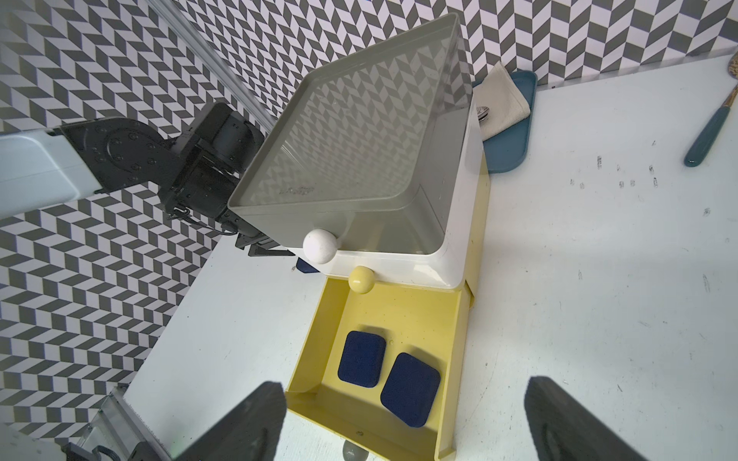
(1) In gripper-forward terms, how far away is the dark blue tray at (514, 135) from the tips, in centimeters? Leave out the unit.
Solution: 37.5
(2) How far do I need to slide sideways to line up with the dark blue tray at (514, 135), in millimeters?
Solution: 197 right
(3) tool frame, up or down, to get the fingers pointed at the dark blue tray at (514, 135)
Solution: up
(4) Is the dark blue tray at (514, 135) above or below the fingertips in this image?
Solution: above
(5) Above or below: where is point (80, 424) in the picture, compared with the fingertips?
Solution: below
